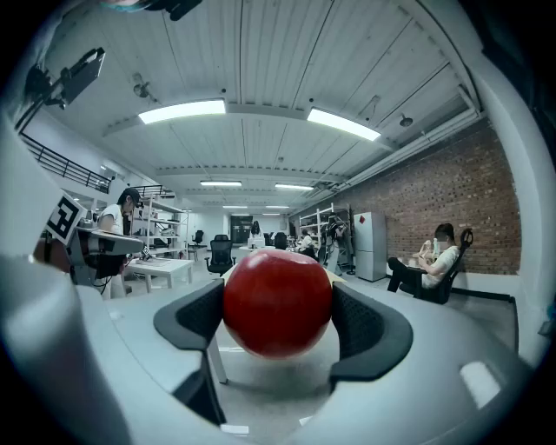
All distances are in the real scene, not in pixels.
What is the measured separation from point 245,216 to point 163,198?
14.264 feet

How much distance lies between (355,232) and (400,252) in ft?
3.566

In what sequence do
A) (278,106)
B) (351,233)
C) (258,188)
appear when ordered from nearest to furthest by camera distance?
(278,106) → (351,233) → (258,188)

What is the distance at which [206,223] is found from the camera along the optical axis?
535.9 centimetres

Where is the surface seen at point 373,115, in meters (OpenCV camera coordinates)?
(1.458, -1.603, 1.449)

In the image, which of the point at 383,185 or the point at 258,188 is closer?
the point at 383,185

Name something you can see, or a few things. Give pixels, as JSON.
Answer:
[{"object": "apple", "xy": [278, 302]}]

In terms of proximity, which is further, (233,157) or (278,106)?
(233,157)

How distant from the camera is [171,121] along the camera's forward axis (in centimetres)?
146.4

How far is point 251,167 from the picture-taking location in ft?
10.712

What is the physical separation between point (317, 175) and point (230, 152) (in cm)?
239.1

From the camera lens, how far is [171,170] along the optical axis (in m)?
2.877

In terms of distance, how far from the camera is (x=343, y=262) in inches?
140.57

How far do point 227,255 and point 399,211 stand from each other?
152.02 inches

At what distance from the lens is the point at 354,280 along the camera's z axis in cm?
263.1

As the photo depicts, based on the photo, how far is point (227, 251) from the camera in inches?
109.72

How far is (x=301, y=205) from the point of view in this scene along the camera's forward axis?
18.595ft

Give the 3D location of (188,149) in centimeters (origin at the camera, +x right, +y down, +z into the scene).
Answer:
(-192.4, -146.5, 227.5)
